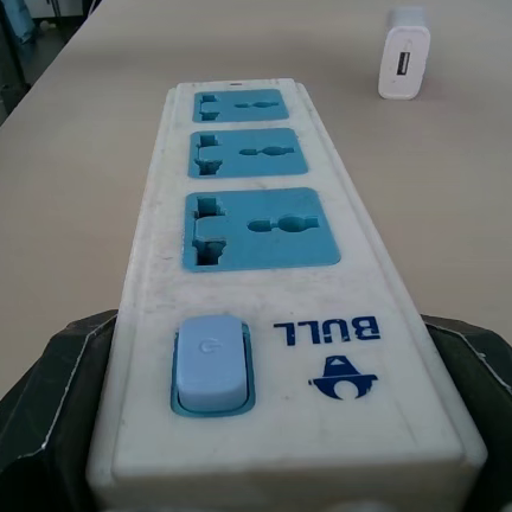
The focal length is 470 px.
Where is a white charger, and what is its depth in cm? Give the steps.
Location: (407, 42)
Edge pixels: (384, 50), (427, 56)
Span in pixels = sqrt((427 - 384)^2 + (56 - 50)^2) = 43 px
True span: about 2.4 cm
Distance from the camera = focal length * true span / span in pixels = 470 * 2.4 / 43 = 26.2 cm
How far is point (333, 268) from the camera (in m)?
0.095
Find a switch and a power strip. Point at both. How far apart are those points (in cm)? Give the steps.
Switch: at (210, 377), depth: about 7.0 cm
Power strip: at (281, 394), depth: about 7.2 cm
Difference across the image: about 1.1 cm
Depth difference = 7.2 - 7.0 = 0.2 cm
Distance = sqrt(difference across the image^2 + depth difference^2) = sqrt(1.1^2 + 0.2^2) = 1.1 cm
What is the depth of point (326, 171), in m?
0.131
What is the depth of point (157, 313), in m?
0.086
